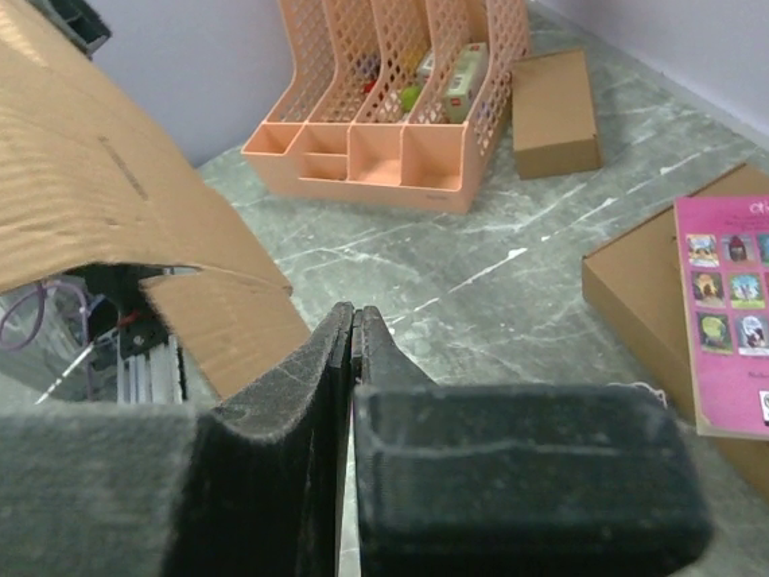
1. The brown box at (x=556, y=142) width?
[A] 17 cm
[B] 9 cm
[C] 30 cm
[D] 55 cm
[B] 9 cm
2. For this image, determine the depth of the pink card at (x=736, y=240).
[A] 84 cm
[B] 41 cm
[B] 41 cm
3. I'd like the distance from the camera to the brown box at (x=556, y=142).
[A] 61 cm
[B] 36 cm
[A] 61 cm
